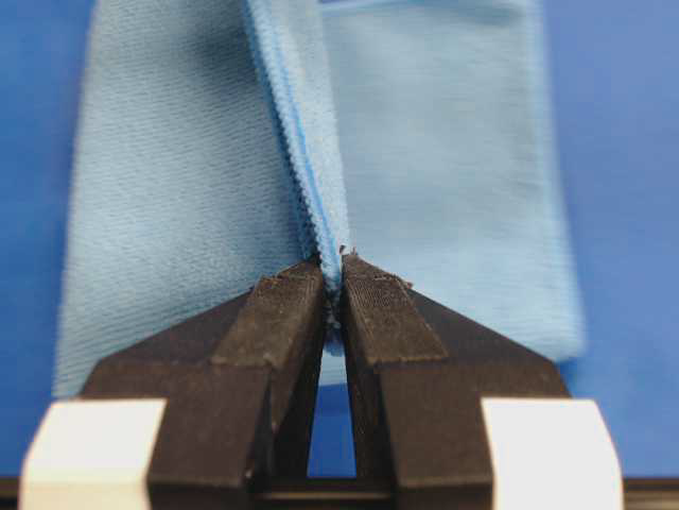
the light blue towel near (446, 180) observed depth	0.21 metres.
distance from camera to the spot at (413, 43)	0.22 metres.
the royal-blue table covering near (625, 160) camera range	0.21 metres.
